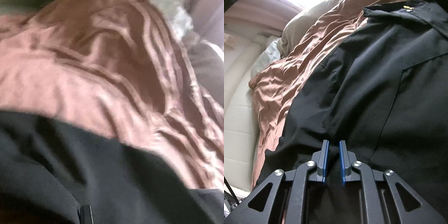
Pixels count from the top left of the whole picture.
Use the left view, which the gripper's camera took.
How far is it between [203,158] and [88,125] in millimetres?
322

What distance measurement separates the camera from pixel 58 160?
0.477 ft

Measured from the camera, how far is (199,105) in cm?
54.6

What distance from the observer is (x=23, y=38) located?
1.017 ft

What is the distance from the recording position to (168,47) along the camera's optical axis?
562mm

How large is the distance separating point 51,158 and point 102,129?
12.8 cm

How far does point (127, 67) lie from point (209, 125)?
0.34m

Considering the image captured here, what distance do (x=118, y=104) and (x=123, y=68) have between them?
4.89 inches

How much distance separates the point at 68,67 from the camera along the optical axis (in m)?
0.32

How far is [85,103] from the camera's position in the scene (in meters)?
0.28

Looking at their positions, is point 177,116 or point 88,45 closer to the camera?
point 88,45

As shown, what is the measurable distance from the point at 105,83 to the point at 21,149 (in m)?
0.25

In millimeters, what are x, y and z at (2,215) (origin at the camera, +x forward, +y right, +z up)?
(99, -70, -66)

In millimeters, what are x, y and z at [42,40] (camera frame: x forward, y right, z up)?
(335, -122, 140)

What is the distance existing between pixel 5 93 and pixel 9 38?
15.0 cm

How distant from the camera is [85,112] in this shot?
0.869 ft

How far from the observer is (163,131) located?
0.38 meters

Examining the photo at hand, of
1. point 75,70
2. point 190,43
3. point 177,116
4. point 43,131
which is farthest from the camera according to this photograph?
point 190,43

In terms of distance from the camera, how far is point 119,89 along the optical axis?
0.38 m

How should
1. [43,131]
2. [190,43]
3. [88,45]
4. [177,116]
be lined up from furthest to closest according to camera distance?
[190,43], [177,116], [88,45], [43,131]

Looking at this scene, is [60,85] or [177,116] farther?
[177,116]

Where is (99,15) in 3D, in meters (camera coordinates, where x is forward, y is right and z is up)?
(0.444, -0.020, 0.242)
